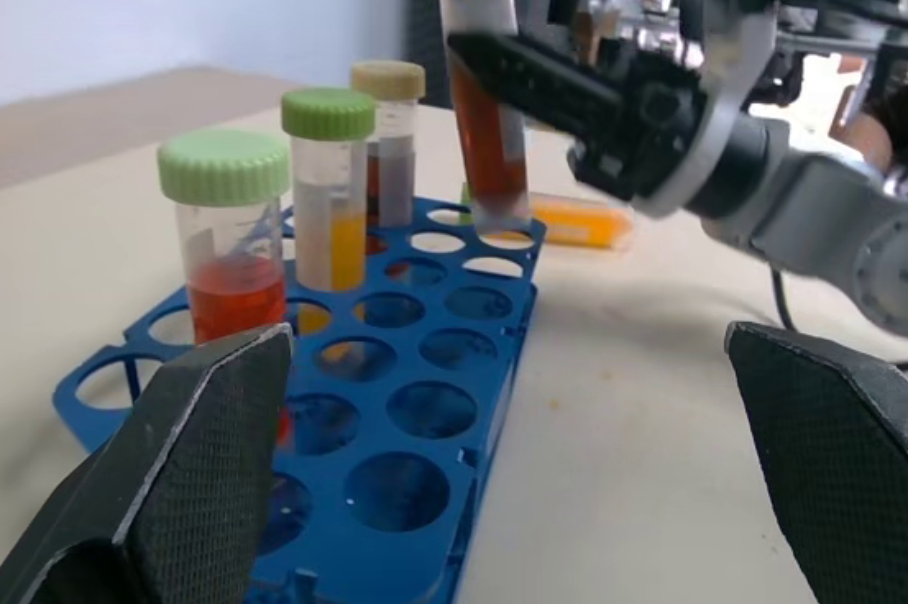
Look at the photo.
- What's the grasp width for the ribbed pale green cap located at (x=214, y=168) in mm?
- 33 millimetres
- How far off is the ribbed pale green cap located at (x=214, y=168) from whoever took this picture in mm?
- 166 millimetres
